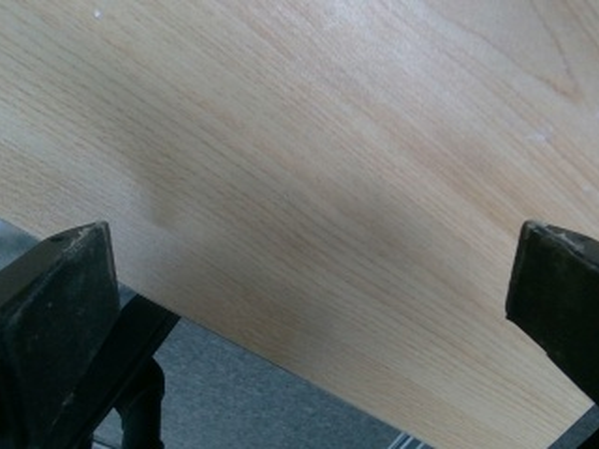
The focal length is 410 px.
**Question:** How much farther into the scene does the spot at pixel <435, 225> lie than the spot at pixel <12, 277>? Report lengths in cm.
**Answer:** 5.6

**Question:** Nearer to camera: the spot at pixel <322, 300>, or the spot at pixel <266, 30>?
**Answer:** spot at pixel <266, 30>

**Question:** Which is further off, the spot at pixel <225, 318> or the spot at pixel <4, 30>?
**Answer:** spot at pixel <225, 318>

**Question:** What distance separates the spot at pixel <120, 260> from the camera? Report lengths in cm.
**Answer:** 11.2

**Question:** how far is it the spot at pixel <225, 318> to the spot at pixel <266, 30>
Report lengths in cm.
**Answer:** 8.0

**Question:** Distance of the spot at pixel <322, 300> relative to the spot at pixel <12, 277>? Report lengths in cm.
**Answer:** 8.1

